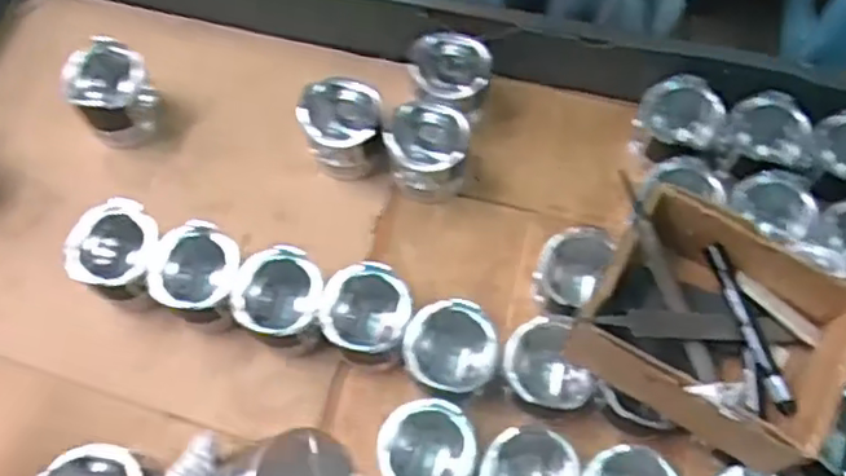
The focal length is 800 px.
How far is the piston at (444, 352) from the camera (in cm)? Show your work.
Edge pixels: (401, 346), (499, 346)
True size ~ 9.3 cm
Size in the image = 499 - 401 = 98 px
Depth = focal length * true size / size in the image = 800 * 9.3 / 98 = 75.9 cm
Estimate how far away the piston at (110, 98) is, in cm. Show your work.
Edge pixels: (76, 50), (151, 137)
True size ~ 12.4 cm
Size in the image = sqrt((151 - 76)**2 + (137 - 50)**2) = 115 px
Depth = focal length * true size / size in the image = 800 * 12.4 / 115 = 86.3 cm
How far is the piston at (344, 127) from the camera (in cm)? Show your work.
Edge pixels: (339, 76), (339, 178)
True size ~ 10.7 cm
Size in the image = 178 - 76 = 102 px
Depth = focal length * true size / size in the image = 800 * 10.7 / 102 = 83.9 cm
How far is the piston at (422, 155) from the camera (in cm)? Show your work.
Edge pixels: (427, 102), (427, 200)
True size ~ 10.4 cm
Size in the image = 200 - 102 = 98 px
Depth = focal length * true size / size in the image = 800 * 10.4 / 98 = 84.9 cm
